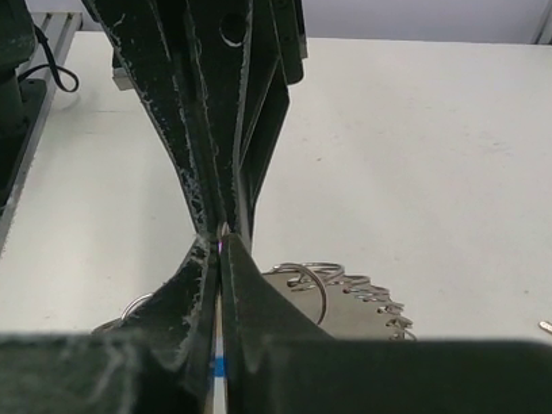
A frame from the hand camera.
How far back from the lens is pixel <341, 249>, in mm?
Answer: Approximately 431mm
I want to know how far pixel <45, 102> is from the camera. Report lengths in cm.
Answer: Approximately 53.8cm
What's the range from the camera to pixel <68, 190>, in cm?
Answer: Approximately 44.1cm
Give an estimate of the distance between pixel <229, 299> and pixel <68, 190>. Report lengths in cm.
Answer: Approximately 38.6cm
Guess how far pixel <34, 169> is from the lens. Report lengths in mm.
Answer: Approximately 456mm
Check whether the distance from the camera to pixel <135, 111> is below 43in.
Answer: Yes
